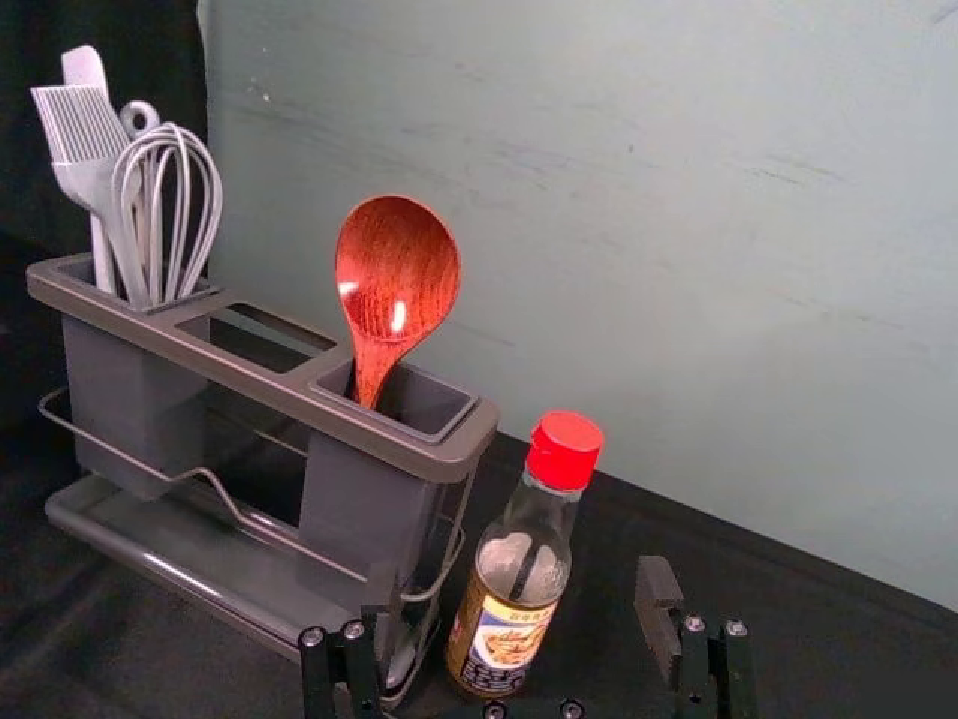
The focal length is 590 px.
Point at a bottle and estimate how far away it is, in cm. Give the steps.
Pixel: (517, 575)
Edge pixels: (481, 537), (569, 570)
Size in pixels = √((569 − 481)² + (570 − 537)²) = 94 px
Physical size ≈ 4.6 cm
Distance from the camera = focal length × physical size ÷ size in pixels = 590 × 4.6 ÷ 94 = 28.9 cm
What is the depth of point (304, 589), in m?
0.345
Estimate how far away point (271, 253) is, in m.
0.941
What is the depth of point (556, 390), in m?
0.876
